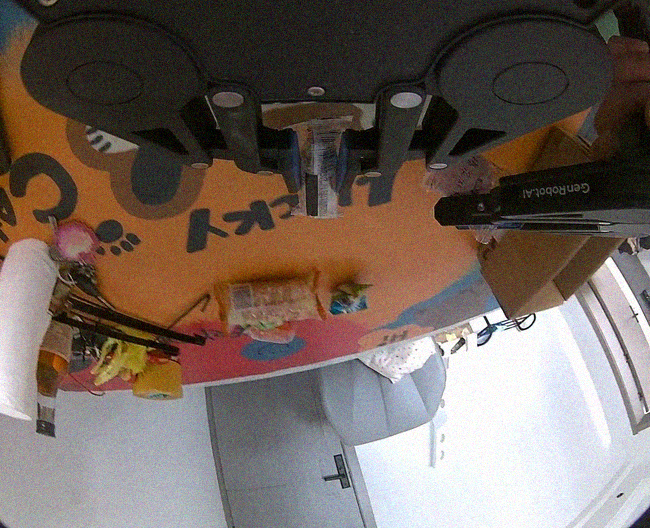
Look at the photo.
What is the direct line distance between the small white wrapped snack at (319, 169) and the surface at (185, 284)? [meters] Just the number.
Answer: 0.205
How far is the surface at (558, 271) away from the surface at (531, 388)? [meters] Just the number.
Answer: 2.347
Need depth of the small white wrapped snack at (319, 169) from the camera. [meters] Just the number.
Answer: 0.134
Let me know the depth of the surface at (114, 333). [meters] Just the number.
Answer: 0.294
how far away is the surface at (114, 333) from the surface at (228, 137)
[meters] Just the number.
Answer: 0.331
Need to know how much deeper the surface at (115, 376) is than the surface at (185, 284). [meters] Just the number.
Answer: 0.154
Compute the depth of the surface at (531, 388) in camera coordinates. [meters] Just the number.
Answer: 1.782
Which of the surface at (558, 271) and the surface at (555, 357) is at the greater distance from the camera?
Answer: surface at (555, 357)
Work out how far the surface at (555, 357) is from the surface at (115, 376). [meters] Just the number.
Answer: 2.925
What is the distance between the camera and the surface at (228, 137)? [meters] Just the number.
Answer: 0.073
